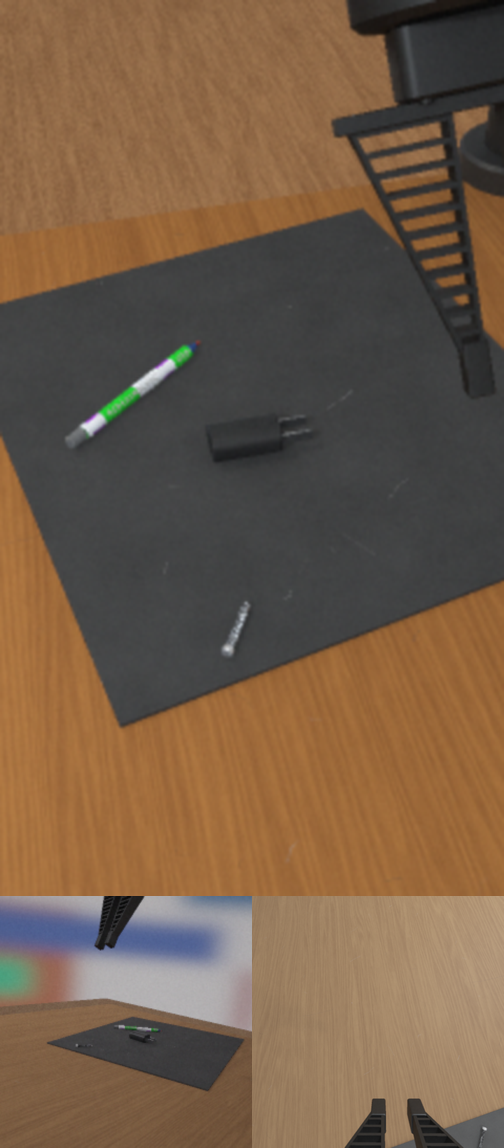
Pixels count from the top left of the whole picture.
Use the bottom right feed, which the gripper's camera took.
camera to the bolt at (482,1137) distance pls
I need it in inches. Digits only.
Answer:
10.6
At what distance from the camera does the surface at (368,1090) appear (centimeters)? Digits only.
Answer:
32.7
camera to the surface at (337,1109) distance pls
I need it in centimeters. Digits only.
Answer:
32.4
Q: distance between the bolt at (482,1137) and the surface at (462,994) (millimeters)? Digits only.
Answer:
231
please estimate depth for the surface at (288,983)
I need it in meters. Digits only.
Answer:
0.445
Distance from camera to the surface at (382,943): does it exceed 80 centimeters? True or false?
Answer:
False.
